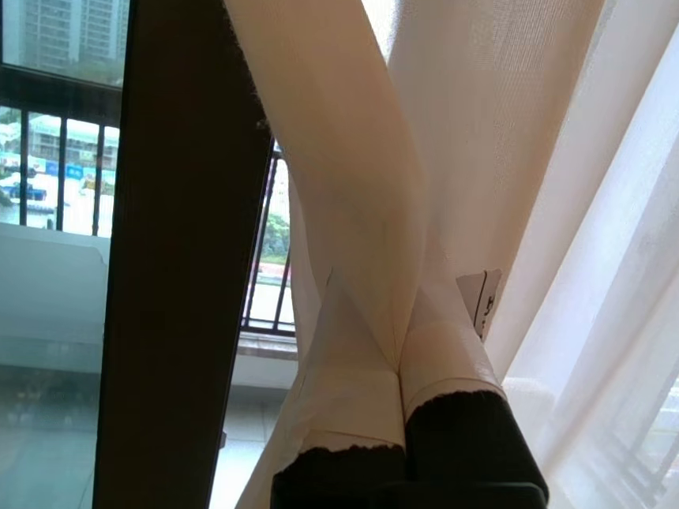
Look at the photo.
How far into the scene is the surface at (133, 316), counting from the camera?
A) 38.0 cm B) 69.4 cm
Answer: A
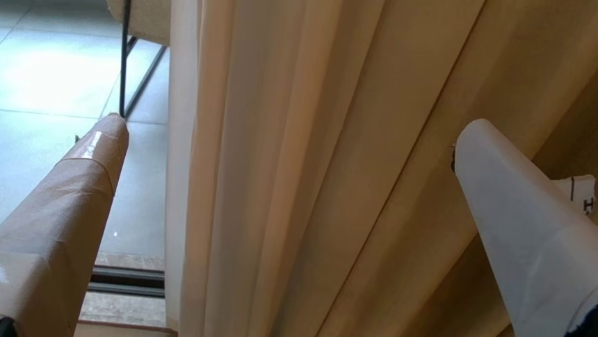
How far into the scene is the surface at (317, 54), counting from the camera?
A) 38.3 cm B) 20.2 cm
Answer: A
